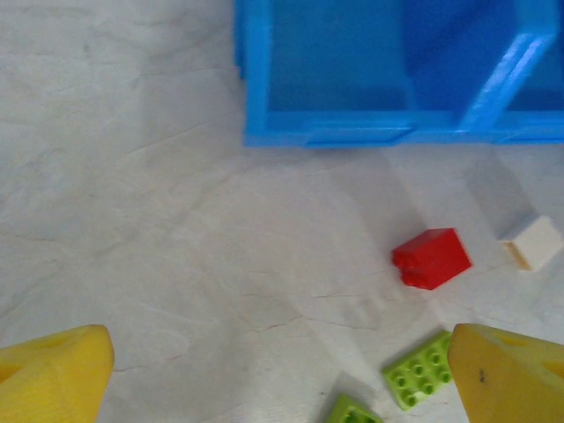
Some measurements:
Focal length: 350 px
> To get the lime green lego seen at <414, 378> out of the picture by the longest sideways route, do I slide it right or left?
left
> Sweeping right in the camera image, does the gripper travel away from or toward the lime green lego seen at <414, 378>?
toward
